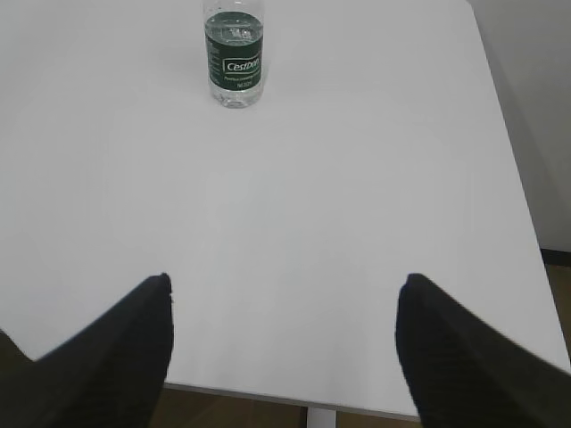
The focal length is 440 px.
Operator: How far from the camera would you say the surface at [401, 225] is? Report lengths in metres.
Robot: 0.410m, roughly.
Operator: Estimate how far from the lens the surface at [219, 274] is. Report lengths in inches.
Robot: Its depth is about 14.4in.
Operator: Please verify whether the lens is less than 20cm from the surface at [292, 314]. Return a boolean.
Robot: False
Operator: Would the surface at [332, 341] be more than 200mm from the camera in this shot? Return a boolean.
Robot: True
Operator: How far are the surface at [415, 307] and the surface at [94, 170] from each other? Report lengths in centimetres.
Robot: They're about 38.7cm apart.
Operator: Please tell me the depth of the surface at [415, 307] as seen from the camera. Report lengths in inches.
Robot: About 4.1in.
